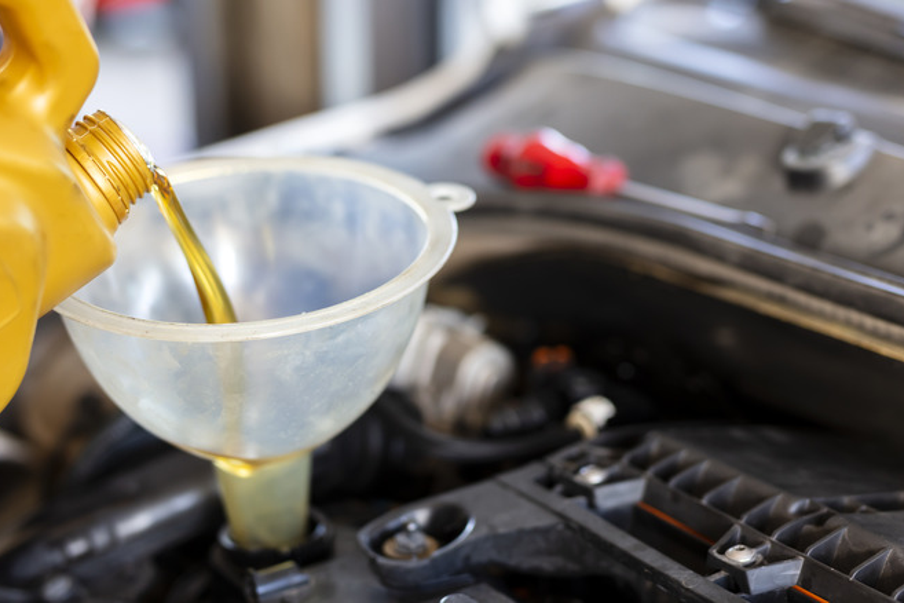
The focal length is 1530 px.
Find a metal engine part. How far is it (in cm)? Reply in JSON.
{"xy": [454, 371], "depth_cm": 65.2}
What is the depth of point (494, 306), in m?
0.715
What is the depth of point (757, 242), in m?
0.609
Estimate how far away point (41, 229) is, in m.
0.445
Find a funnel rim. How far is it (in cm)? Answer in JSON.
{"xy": [306, 320], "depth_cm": 46.2}
